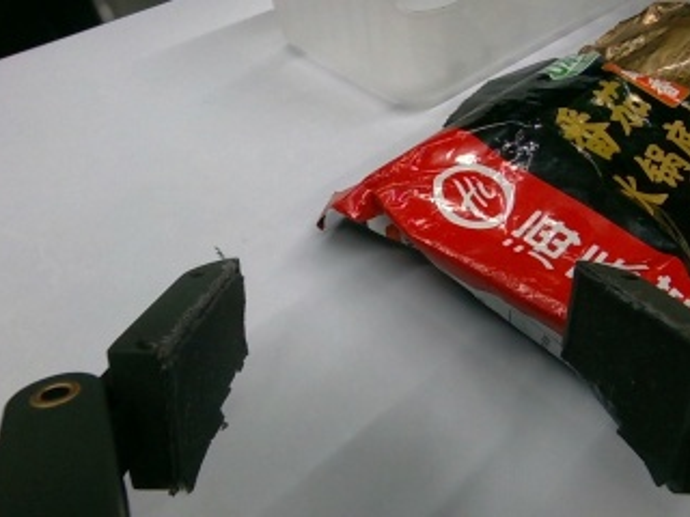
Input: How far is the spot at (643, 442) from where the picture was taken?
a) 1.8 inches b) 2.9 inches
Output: b)
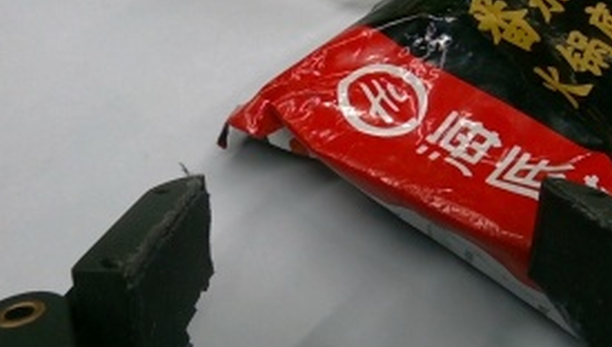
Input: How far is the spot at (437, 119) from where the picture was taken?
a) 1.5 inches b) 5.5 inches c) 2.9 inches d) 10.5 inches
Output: b)
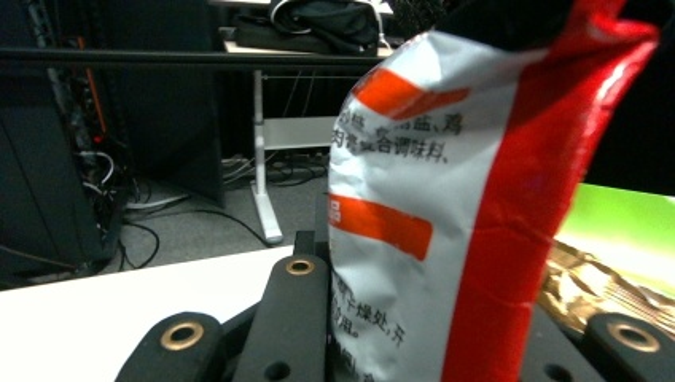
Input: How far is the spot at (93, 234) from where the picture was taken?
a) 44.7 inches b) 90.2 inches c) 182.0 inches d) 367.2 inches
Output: a)
